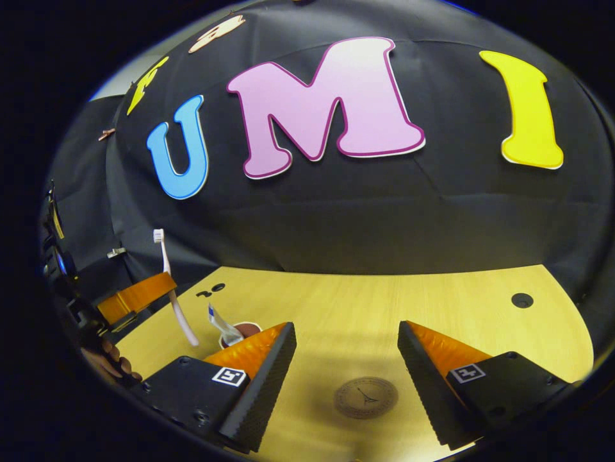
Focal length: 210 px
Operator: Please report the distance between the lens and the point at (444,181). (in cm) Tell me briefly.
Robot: Around 30 centimeters.
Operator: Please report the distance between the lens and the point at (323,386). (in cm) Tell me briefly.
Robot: Around 23 centimeters.
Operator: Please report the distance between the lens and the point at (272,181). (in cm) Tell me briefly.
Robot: Around 43 centimeters.
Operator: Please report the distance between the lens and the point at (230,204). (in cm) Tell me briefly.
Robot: Around 52 centimeters.
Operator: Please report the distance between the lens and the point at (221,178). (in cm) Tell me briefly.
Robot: Around 48 centimeters.
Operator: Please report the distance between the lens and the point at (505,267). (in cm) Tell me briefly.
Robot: Around 32 centimeters.
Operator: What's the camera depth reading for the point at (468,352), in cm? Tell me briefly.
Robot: 7 centimeters.
